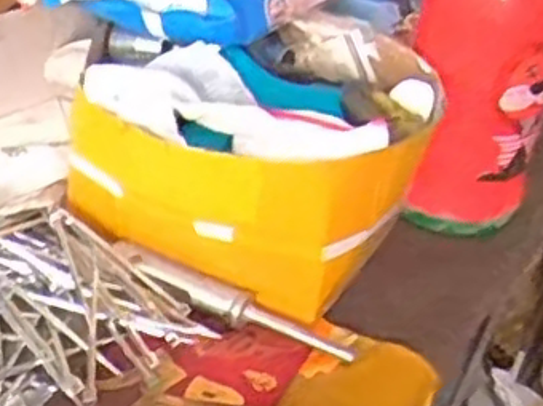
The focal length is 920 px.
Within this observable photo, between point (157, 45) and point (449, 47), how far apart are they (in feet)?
0.506

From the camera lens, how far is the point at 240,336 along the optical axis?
1.505 ft

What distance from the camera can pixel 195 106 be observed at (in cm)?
42.7

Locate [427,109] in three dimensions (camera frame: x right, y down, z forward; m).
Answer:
(0.078, -0.047, 0.480)

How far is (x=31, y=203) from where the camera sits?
19.27 inches

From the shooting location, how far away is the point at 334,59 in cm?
51.8

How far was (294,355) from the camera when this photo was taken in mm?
452

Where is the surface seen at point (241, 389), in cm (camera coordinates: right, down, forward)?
(-1.4, 8.8, 43.2)

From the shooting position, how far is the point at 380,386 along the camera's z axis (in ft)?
1.442

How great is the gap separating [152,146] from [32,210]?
10.0cm

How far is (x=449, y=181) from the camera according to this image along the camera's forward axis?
1.765 ft

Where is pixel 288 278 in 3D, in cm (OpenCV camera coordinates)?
(0.8, 3.8, 45.4)

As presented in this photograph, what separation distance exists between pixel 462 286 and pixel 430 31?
15.4 centimetres

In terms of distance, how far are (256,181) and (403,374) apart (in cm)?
11.9

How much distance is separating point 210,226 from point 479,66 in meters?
0.165

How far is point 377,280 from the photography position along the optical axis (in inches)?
22.22

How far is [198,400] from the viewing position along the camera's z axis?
0.417 metres

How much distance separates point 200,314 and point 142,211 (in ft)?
0.195
